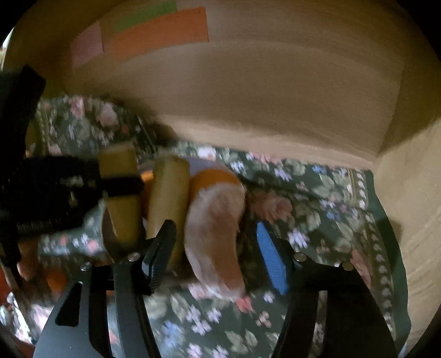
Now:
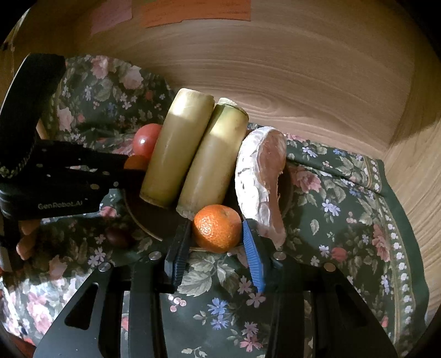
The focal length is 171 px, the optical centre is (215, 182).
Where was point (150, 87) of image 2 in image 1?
[125, 122]
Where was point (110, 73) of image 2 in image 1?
[86, 112]
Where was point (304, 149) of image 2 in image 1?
[276, 173]
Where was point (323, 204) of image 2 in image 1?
[289, 234]
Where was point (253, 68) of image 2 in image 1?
[218, 92]
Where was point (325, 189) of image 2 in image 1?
[294, 217]
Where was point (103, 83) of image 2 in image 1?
[82, 122]
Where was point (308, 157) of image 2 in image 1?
[280, 181]
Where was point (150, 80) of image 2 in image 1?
[124, 115]
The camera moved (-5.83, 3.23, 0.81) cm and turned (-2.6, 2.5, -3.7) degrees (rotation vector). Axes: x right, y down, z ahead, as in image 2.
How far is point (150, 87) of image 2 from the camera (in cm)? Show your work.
Same point in image 1: (125, 122)
Lens distortion: too large to triangulate
Estimated depth: about 25.7 cm
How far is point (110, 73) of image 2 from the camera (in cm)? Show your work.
Same point in image 1: (86, 112)
Lens distortion: too large to triangulate
Estimated depth: about 20.2 cm
